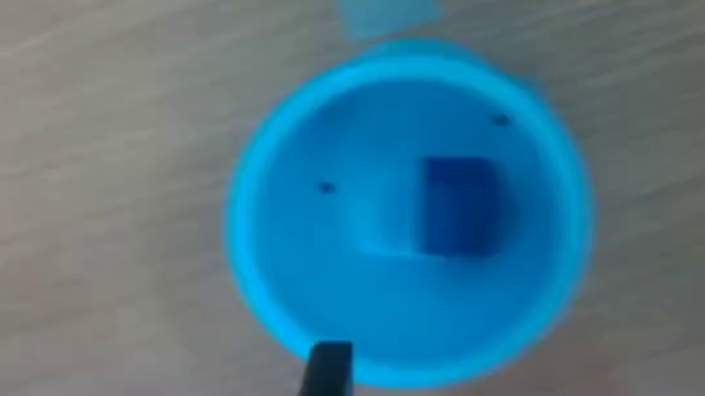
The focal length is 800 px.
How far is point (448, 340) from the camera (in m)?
0.242
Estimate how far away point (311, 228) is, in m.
0.274
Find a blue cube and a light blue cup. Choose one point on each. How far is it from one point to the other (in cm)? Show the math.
Blue cube: pixel (460, 207), depth ≈ 26.8 cm
Light blue cup: pixel (410, 219), depth ≈ 29.3 cm
Offset in the image plane ≈ 1.9 cm
Depth offset = 29.3 - 26.8 = 2.5 cm
Distance = √(offset in the image plane² + depth offset²) = √(1.9² + 2.5²) = 3.1 cm
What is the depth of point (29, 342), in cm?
31.6
